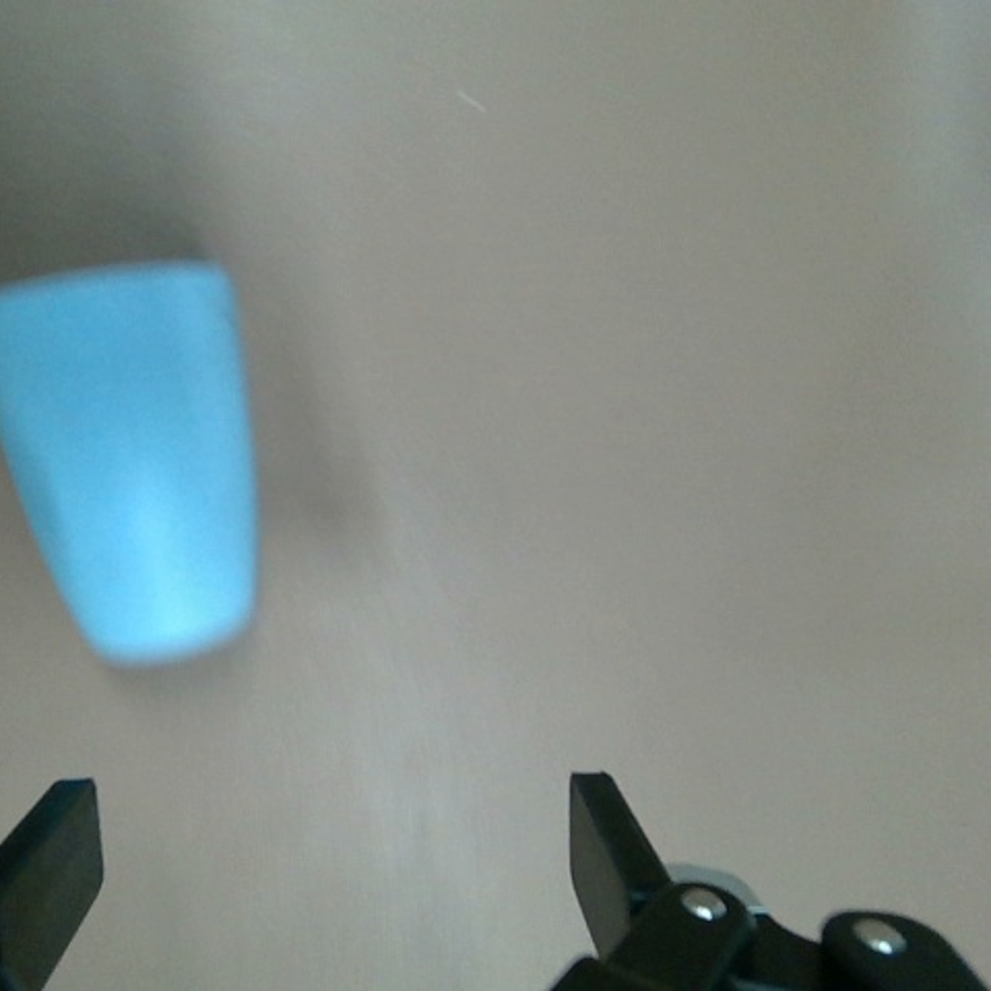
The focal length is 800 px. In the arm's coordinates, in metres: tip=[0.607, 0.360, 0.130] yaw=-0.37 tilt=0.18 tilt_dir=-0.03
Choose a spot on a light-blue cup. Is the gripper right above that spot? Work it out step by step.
Light-blue cup: at (110, 366)
Spot straight below the gripper: (298, 651)
Error right in the image ≈ -0.050 m
Error up in the image ≈ 0.092 m
Image right, in the arm's axes = (cos(yaw), sin(yaw)) = (cos(-0.37), sin(-0.37)) = (0.932, -0.362)
Image up, in the arm's axes = (-sin(yaw), cos(yaw)) = (0.362, 0.932)
Move = error right × image right + error up × image up = -0.050 × (0.932, -0.362) + 0.092 × (0.362, 0.932) = (-0.013, 0.104) m
New position = tip + move = (0.607, 0.360) + (-0.013, 0.104) = (0.594, 0.464) m
Distance to move = √((-0.013)² + 0.104²) = 0.105 m
Lined up (within 0.02 m)? 0.105 ≥ 0.02, so no
